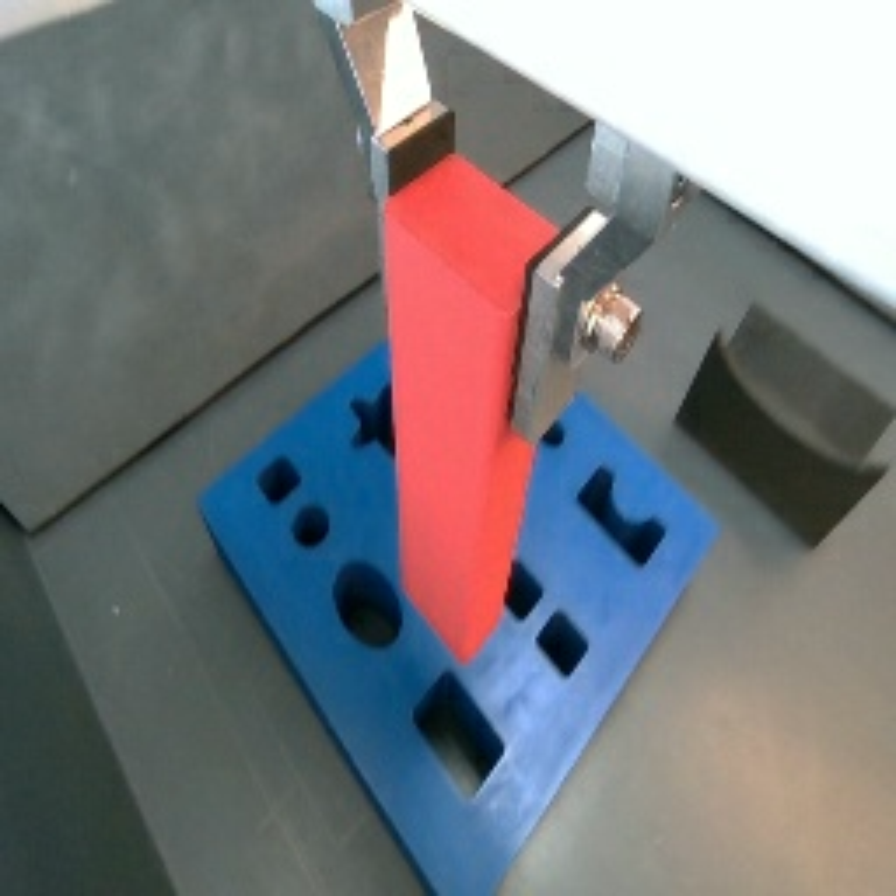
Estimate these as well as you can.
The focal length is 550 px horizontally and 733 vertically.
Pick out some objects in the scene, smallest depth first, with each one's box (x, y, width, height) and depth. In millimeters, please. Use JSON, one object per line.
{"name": "blue board with holes", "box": [200, 346, 514, 546], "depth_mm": 317}
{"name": "black curved block", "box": [676, 308, 216, 238], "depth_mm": 437}

